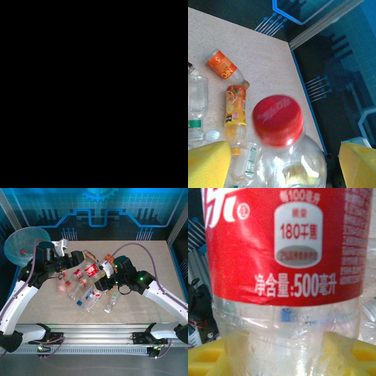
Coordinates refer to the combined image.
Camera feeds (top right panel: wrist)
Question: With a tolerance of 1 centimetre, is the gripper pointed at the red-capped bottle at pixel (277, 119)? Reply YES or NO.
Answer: NO

